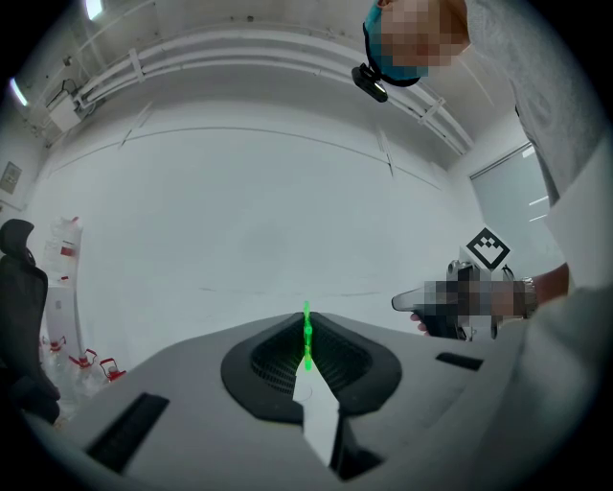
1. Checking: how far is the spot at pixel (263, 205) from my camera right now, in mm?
Somewhere near 759 mm.
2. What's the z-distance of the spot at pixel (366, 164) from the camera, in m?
It's roughly 1.029 m from the lens.
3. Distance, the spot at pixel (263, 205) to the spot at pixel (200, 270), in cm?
47.0 cm
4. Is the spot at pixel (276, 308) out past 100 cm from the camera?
no
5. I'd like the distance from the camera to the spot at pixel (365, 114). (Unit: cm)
It's about 130.9 cm away.
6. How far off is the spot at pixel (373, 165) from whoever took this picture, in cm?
104.8 cm, roughly.
